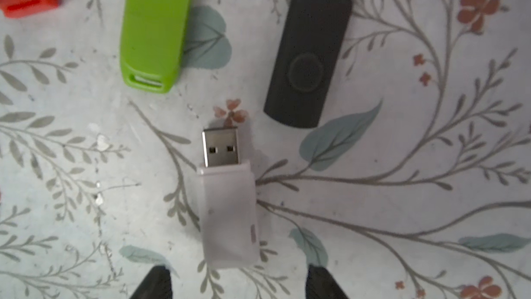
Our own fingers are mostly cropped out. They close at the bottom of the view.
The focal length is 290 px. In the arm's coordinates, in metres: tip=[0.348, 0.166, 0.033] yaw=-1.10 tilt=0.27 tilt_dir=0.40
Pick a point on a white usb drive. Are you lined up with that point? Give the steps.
White usb drive: at (225, 196)
Where the gripper would land: (239, 261)
Error right in the image: about -0.005 m
Error up in the image: about 0.024 m
Image right, in the arm's axes = (cos(yaw), sin(yaw)) = (cos(-1.10), sin(-1.10)) = (0.454, -0.891)
Image up, in the arm's axes = (-sin(yaw), cos(yaw)) = (0.891, 0.454)
Move = error right * image right + error up * image up = -0.005 * (0.454, -0.891) + 0.024 * (0.891, 0.454) = (0.019, 0.015) m
Goal = tip + move = (0.348, 0.166) + (0.019, 0.015) = (0.367, 0.181) m
Length of the move = sqrt(0.019^2 + 0.015^2) = 0.024 m
Lined up (within 0.02 m)? 0.024 >= 0.02, so no
